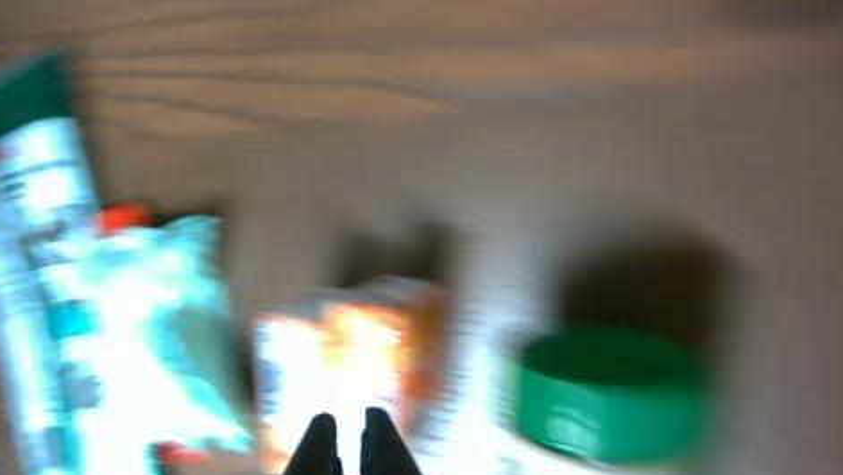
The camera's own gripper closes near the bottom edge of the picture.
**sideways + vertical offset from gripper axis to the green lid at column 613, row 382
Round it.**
8 cm to the right / 4 cm down

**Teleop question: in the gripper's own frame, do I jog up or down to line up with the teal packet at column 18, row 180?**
down

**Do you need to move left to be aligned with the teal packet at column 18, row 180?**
yes

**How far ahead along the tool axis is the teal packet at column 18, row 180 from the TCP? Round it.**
26 cm

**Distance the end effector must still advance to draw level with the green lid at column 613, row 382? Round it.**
7 cm

